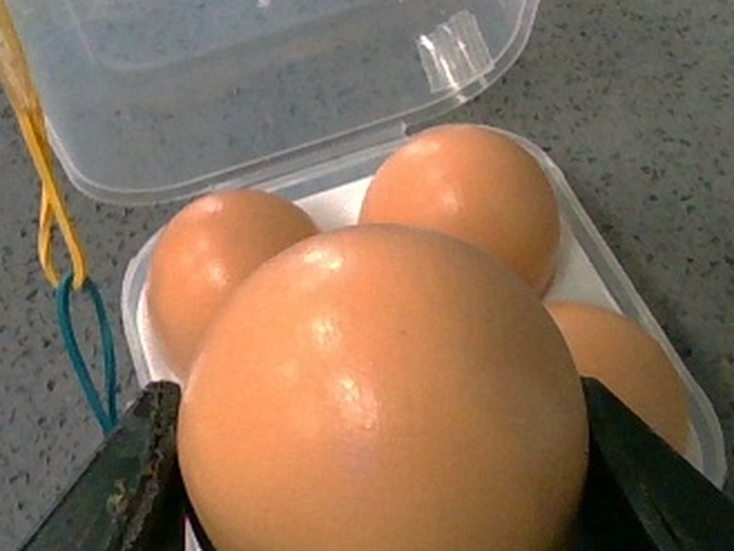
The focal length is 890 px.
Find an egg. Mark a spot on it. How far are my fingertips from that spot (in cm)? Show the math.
Where the fingertips would meet: at (347, 411), depth: about 10.0 cm
Egg: at (382, 429), depth: about 7.5 cm
Forward = object depth - fingertip depth = 7.5 - 10.0 = -2.5 cm
Right of the fingertips: about 0.1 cm
Down from the fingertips: about -0.4 cm
Straight-line distance = sqrt(forward^2 + right^2 + down^2) = sqrt((-2.5)^2 + 0.1^2 + (-0.4)^2) = 2.5 cm
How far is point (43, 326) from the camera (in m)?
0.222
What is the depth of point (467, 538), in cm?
7.5
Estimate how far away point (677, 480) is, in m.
0.080
